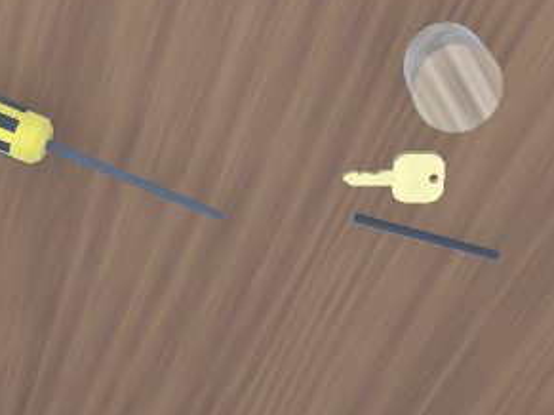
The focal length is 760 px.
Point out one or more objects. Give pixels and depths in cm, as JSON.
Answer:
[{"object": "cylinder", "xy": [452, 79], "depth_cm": 25.6}, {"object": "key", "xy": [408, 176], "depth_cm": 30.4}]

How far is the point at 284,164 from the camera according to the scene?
0.309m

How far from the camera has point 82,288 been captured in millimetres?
338

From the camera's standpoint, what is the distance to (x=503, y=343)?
34.1cm

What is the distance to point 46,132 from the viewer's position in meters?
0.295

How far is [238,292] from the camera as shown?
33.5cm

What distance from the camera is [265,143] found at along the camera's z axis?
306 millimetres

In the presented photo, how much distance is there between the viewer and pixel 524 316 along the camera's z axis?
33.4cm

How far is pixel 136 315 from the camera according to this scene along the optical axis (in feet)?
1.125
